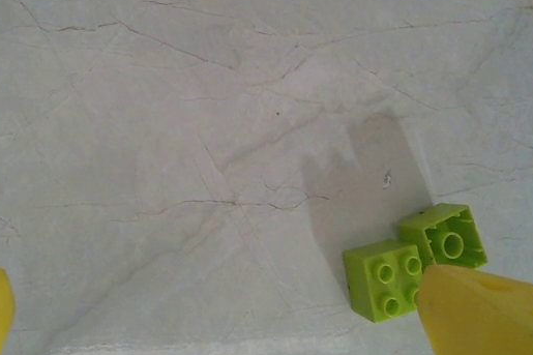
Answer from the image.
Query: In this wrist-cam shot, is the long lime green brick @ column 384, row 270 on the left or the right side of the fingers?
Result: right
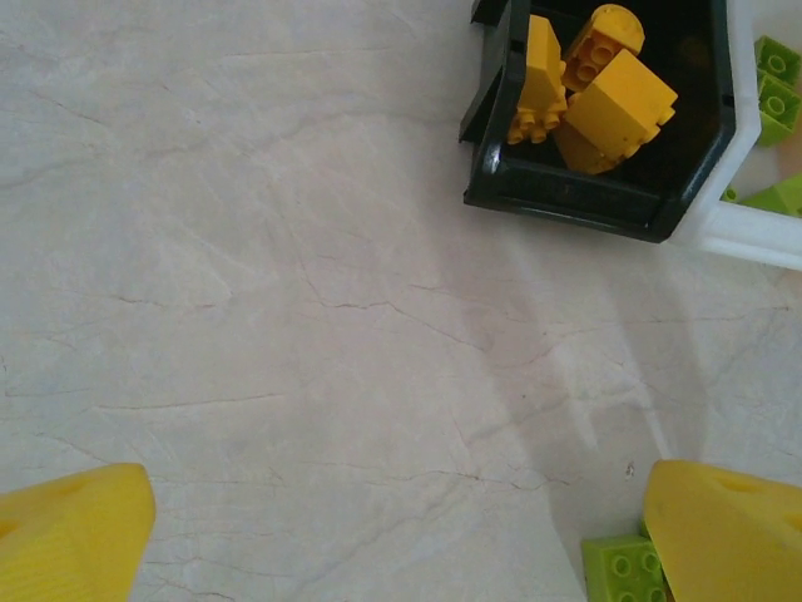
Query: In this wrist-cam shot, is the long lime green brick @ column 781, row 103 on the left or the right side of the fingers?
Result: right
